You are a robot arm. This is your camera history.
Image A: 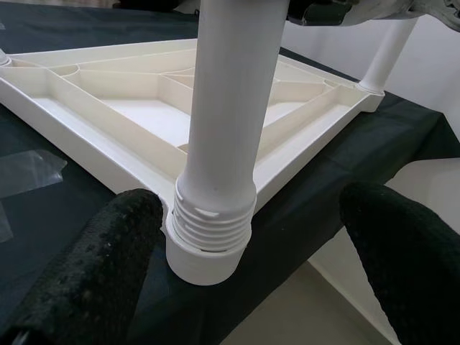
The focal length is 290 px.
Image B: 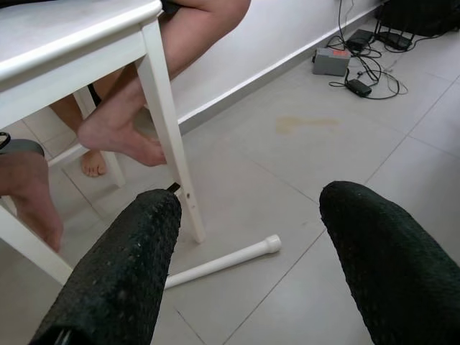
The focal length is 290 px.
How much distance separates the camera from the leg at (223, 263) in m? about 0.820 meters
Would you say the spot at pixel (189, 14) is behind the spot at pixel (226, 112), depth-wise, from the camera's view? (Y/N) N
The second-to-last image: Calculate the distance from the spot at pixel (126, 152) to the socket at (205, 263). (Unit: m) about 0.124 meters
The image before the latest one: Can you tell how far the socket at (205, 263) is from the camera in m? about 0.166 meters
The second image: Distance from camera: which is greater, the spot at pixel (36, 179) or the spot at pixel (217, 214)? the spot at pixel (217, 214)
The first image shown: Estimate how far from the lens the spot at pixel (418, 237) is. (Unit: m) about 0.067 meters
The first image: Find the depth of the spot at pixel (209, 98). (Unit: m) about 0.124 meters
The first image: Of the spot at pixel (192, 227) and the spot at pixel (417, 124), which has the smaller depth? the spot at pixel (192, 227)
